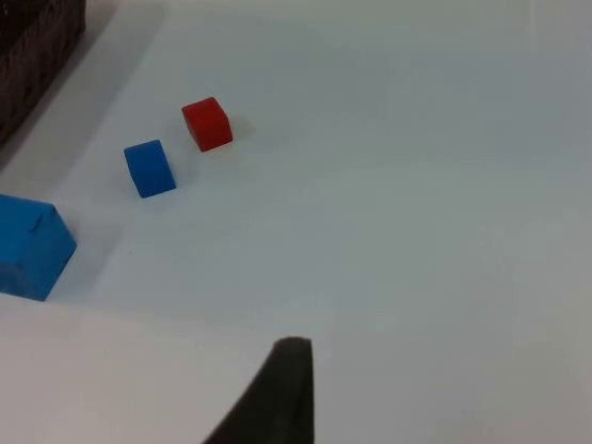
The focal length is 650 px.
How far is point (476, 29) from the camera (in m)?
0.642
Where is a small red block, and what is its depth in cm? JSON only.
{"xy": [207, 121], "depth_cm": 52.7}
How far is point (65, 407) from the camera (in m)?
0.404
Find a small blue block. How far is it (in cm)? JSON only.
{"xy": [145, 158], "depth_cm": 50.0}
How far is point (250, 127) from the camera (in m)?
0.561
